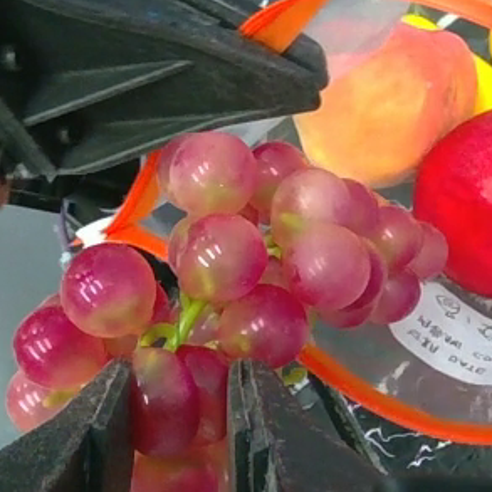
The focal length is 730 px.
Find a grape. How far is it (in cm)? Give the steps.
Location: (232, 272)
Edge pixels: (177, 269), (266, 249)
Span in the image = sqrt((266 - 177)^2 + (269 - 249)^2) = 91 px
Physical span: about 1.8 cm
Distance from the camera = focal length * physical span / span in the image = 730 * 1.8 / 91 = 14.4 cm
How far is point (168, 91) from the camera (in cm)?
19.6
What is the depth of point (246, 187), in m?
0.160
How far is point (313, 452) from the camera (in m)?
0.091
